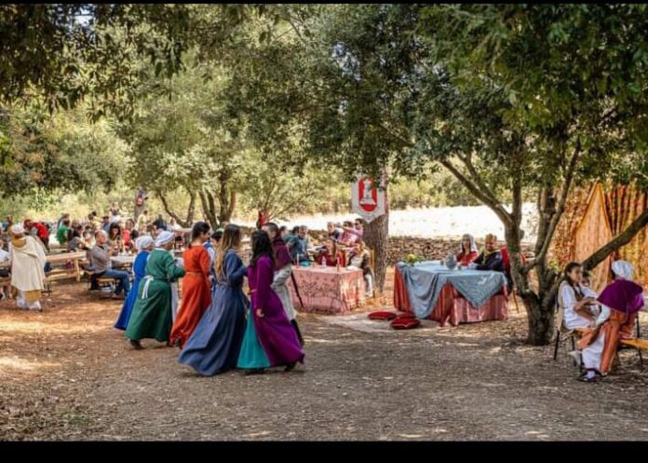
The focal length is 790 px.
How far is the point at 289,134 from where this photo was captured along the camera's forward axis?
47.9 feet

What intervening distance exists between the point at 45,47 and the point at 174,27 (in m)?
1.19

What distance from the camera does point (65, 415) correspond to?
8.11m

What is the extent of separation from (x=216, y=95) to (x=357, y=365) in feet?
21.0

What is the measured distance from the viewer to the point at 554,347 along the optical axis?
472 inches

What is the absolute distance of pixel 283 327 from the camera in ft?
31.7

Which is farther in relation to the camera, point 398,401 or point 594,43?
point 398,401

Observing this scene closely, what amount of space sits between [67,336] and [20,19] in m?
8.27

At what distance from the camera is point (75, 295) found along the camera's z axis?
19172 millimetres

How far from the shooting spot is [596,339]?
9500mm

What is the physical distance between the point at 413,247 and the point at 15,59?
2208 centimetres

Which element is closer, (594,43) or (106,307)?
(594,43)

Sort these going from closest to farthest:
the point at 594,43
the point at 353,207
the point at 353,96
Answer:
the point at 594,43, the point at 353,96, the point at 353,207

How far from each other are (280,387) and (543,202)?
559 centimetres

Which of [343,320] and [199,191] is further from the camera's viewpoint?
[199,191]

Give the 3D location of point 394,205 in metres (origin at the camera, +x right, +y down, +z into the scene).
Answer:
(3.66, -1.36, 41.25)

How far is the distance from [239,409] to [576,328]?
15.1 ft

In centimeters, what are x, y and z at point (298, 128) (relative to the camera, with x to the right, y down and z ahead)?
(-47, -189, 1449)

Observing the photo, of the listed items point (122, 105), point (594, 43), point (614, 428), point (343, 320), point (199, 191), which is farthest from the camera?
point (199, 191)

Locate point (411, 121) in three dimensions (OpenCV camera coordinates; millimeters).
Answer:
(1210, -1511, 10898)

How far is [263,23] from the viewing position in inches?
631

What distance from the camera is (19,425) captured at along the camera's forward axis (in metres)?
7.71

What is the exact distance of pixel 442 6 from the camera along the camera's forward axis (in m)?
6.35
